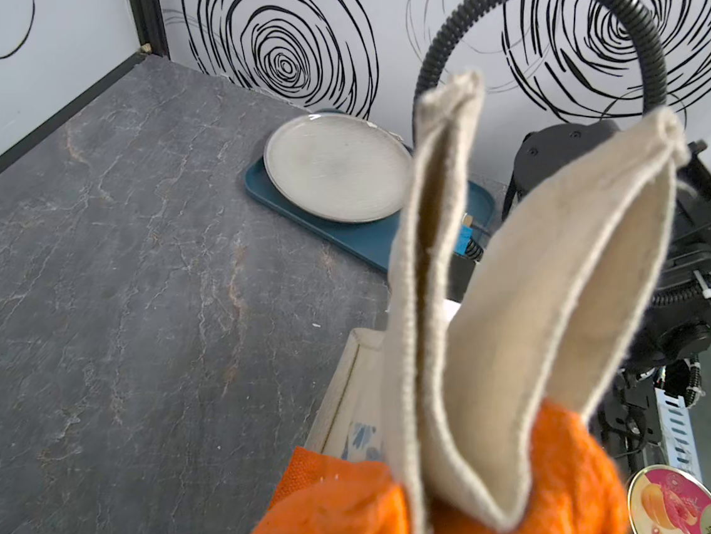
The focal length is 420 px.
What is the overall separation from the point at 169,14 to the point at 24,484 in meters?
0.65

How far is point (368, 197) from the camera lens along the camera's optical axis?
0.57 metres

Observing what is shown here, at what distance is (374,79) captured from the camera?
0.68 m

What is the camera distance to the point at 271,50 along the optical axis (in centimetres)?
71.5

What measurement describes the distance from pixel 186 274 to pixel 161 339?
75 mm

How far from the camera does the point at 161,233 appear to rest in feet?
1.68

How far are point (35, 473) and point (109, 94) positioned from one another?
47.2cm

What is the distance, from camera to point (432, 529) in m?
0.06

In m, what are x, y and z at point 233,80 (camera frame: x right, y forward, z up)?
(-0.202, 0.774, 0.297)

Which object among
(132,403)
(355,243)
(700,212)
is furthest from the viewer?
(355,243)

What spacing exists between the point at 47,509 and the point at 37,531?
1.4 cm

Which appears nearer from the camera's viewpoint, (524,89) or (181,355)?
(181,355)

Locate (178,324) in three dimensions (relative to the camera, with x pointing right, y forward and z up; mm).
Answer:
(-172, 447, -55)

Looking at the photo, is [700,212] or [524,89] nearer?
[700,212]

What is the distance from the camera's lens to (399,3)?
600 millimetres

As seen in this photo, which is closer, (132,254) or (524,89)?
(132,254)

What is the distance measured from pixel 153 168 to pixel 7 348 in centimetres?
24.4

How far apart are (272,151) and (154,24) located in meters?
0.33

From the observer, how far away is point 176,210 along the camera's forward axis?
1.756ft

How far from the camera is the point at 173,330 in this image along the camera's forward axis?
44.3 centimetres

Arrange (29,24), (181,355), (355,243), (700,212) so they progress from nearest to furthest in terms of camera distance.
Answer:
(700,212), (181,355), (355,243), (29,24)

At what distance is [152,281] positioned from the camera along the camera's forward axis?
0.47 m

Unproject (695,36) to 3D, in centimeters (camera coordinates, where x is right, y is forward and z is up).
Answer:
(43.8, 49.6, 27.8)
